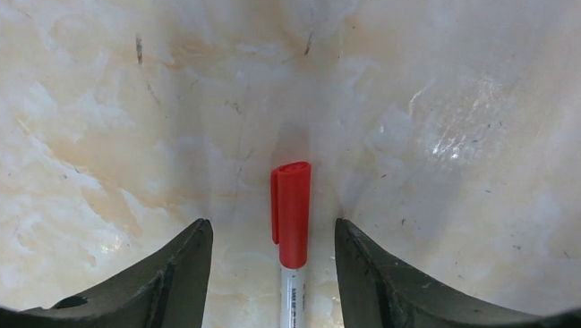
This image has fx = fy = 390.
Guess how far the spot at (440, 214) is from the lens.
14.6 centimetres from the camera.
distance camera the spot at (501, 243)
Somewhere near 14.9 centimetres.
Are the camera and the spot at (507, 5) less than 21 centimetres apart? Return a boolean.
True
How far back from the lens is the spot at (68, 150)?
14.5 centimetres.
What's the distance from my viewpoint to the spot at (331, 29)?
About 12.3 centimetres from the camera.
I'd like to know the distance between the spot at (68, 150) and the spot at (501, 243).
~17.0 centimetres
